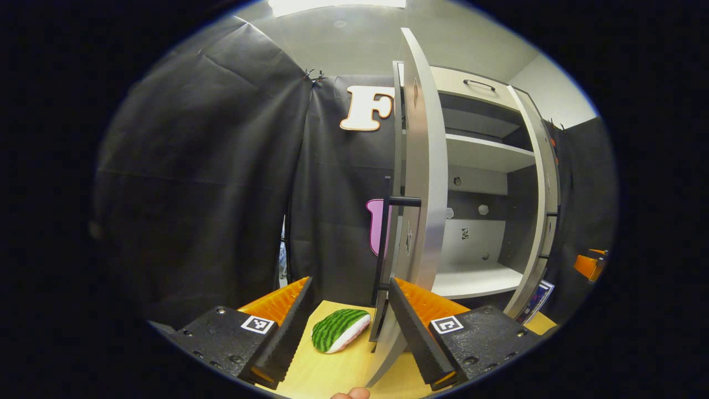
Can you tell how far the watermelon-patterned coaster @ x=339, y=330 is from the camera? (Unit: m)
Approx. 0.399 m
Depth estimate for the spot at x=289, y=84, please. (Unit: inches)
Approx. 23.2 in
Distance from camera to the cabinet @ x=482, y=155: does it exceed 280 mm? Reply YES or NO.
YES
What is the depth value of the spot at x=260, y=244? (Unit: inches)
Approx. 20.5 in
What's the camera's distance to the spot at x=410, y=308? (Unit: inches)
Approx. 3.5 in
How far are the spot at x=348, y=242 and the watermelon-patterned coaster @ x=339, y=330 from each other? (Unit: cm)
Approx. 40.5 cm
